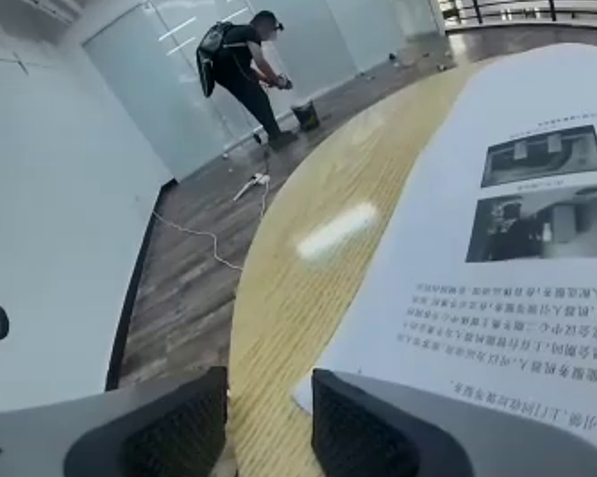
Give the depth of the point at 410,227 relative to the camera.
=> 16.0 centimeters
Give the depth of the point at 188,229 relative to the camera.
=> 217.0 centimeters
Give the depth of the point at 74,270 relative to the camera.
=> 128.0 centimeters
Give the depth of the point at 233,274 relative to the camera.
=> 143.3 centimeters
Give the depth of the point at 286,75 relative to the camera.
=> 351.0 centimeters
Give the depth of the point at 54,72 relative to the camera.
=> 196.1 centimeters
